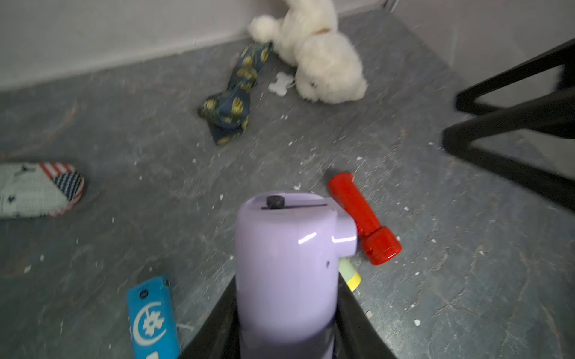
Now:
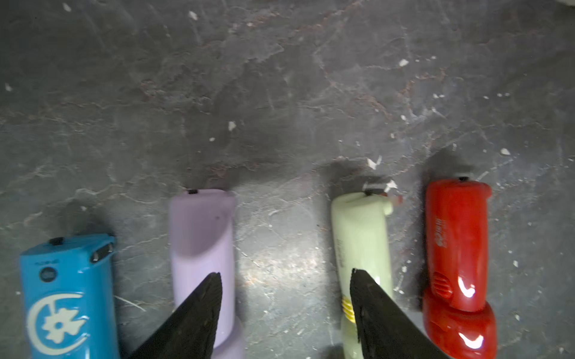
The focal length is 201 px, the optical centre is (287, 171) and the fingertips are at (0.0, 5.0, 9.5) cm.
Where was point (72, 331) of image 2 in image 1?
[159, 326]
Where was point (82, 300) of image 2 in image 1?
[161, 307]
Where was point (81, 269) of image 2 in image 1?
[160, 286]
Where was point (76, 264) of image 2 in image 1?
[158, 283]
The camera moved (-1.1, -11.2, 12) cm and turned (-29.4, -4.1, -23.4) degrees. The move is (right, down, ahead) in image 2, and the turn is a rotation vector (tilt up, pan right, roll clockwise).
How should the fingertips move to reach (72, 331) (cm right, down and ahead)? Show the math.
In image 1: (159, 326)
Lens distortion: small
Without the rotation = (159, 326) rotated by (29.4, 4.1, 23.4) degrees = (173, 154)
Parallax in y = 154 - 331 = -177 px
Pixels from centre = 154 - 171 = -17 px
Depth = (focal length * move down - pixels from centre * move ahead) / parallax = (201 * (-11.2) - (-17) * 12) / (-177) = (-2251.2 - (-204)) / (-177) = -2047.2 / (-177) = 11.6 cm
Right of the camera ~ -12.4 cm
Down from the camera ~ 8.7 cm
Offset = (right, down, depth) - fingertips = (-12.4, 8.7, 11.6) - (0.0, 5.0, 9.5) = (-12.4, 3.7, 2.1) cm
Would closing now pinch that exact spot? no
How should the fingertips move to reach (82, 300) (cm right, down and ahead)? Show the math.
In image 1: (161, 307)
Lens distortion: small
Without the rotation = (161, 307) rotated by (29.4, 4.1, 23.4) degrees = (176, 141)
Parallax in y = 141 - 300 = -159 px
Pixels from centre = 141 - 171 = -30 px
Depth = (focal length * move down - pixels from centre * move ahead) / parallax = (201 * (-11.2) - (-30) * 12) / (-159) = (-2251.2 - (-360)) / (-159) = -1891.2 / (-159) = 11.9 cm
Right of the camera ~ -12.1 cm
Down from the camera ~ 7.2 cm
Offset = (right, down, depth) - fingertips = (-12.1, 7.2, 11.9) - (0.0, 5.0, 9.5) = (-12.1, 2.2, 2.4) cm
Would closing now pinch that exact spot? no
